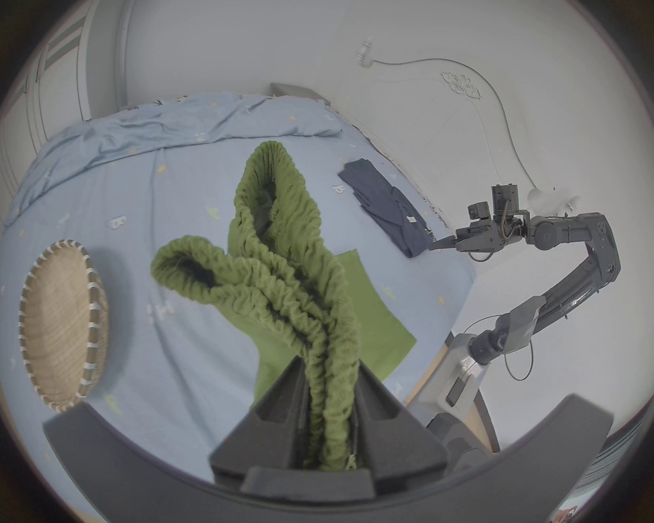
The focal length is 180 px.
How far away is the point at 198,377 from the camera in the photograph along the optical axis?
0.665 feet

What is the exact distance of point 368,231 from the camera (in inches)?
19.91

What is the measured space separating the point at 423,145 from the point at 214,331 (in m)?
1.089

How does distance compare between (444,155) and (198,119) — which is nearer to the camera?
(198,119)

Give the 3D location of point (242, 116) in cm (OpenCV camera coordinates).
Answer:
(-30.6, -52.8, 49.7)

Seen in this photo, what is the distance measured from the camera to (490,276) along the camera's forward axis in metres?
0.664

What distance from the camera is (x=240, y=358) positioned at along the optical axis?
9.61 inches

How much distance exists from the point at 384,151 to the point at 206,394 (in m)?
1.227

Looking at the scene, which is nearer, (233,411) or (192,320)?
(233,411)

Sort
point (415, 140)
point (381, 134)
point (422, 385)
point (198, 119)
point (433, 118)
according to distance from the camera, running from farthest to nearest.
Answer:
point (381, 134)
point (415, 140)
point (433, 118)
point (198, 119)
point (422, 385)

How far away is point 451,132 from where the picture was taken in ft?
1.991

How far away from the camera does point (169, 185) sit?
326 mm

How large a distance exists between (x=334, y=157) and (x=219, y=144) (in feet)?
1.393

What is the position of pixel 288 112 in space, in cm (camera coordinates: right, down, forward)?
(-16.1, -63.1, 60.6)

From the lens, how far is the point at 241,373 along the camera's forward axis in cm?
23.3

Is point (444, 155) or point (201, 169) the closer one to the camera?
point (201, 169)

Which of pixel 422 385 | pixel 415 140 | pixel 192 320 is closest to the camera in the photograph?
pixel 192 320

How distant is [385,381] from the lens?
0.312 metres

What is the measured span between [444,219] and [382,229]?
50.8cm

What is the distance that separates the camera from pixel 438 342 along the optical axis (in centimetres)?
41.5

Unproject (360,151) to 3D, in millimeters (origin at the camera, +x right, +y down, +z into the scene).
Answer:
(163, -544, 784)

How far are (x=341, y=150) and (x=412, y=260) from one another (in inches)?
22.05

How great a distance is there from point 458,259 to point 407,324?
48.2 cm
